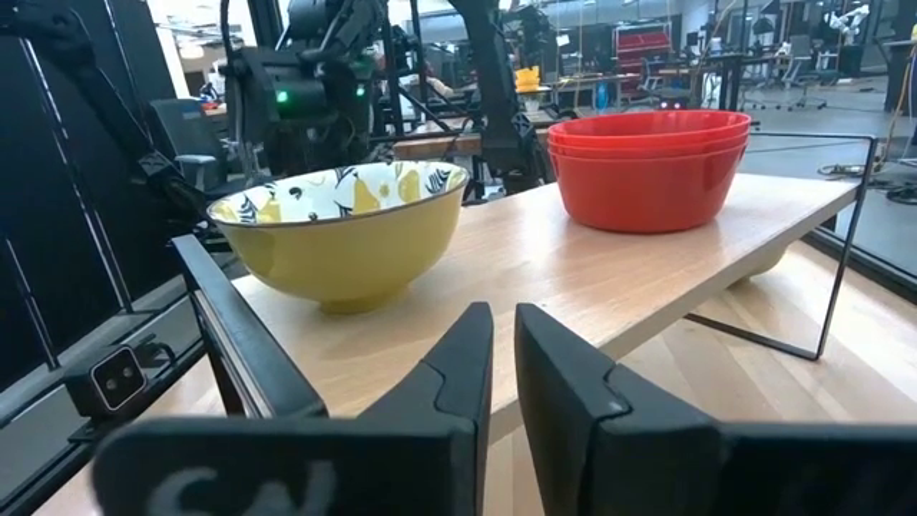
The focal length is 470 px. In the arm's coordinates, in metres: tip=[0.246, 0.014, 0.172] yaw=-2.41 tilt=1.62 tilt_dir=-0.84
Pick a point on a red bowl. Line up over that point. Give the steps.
Red bowl: pixel (628, 195)
Where the gripper would land: (513, 473)
Gap right in the picture ≈ 0.085 m
Gap up in the picture ≈ 0.166 m
Picture right, in the arm's axes = (cos(yaw), sin(yaw)) = (cos(-2.41), sin(-2.41)) = (-0.744, -0.668)
Picture up, in the arm's axes = (-sin(yaw), cos(yaw)) = (0.668, -0.744)
Move = gap right × picture right + gap up × picture up = 0.085 × (-0.744, -0.668) + 0.166 × (0.668, -0.744) = (0.048, -0.180) m
Target = tip + move = (0.246, 0.014) + (0.048, -0.180) = (0.294, -0.166) m
Distance to move = √(0.048² + (-0.180)²) = 0.186 m
Lined up to begin with (within 0.02 m)? 0.186 ≥ 0.02, so no
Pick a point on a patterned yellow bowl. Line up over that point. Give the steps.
Patterned yellow bowl: pixel (338, 231)
Where the gripper would land: (513, 473)
Gap right in the picture ≈ -0.054 m
Gap up in the picture ≈ 0.064 m
Picture right, in the arm's axes = (cos(yaw), sin(yaw)) = (cos(-2.41), sin(-2.41)) = (-0.744, -0.668)
Picture up, in the arm's axes = (-sin(yaw), cos(yaw)) = (0.668, -0.744)
Move = gap right × picture right + gap up × picture up = -0.054 × (-0.744, -0.668) + 0.064 × (0.668, -0.744) = (0.083, -0.012) m
Target = tip + move = (0.246, 0.014) + (0.083, -0.012) = (0.329, 0.002) m
Distance to move = √(0.083² + (-0.012)²) = 0.084 m
Lined up to begin with (within 0.02 m)? 0.084 ≥ 0.02, so no
